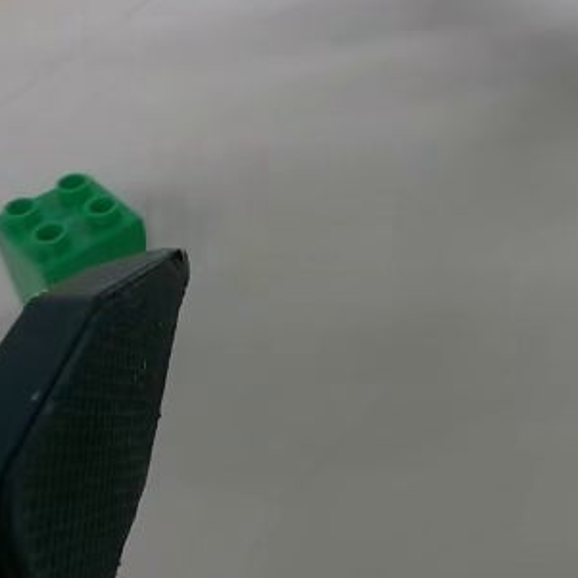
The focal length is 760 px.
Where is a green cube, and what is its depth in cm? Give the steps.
Location: (73, 229)
Edges: (2, 257), (124, 205)
Size in the image = sqrt((124 - 2)^2 + (257 - 205)^2) = 133 px
Real size ≈ 4.1 cm
Distance from the camera = focal length * real size / size in the image = 760 * 4.1 / 133 = 23.4 cm
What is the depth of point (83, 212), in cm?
22.2
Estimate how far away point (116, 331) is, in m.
0.08
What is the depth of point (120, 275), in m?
0.09
